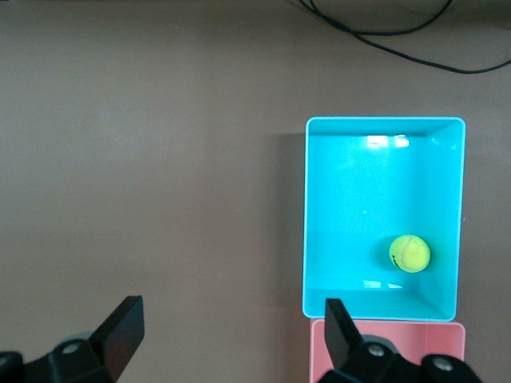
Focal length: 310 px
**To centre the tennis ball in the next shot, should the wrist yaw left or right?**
right

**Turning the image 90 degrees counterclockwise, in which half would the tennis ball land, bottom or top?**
top

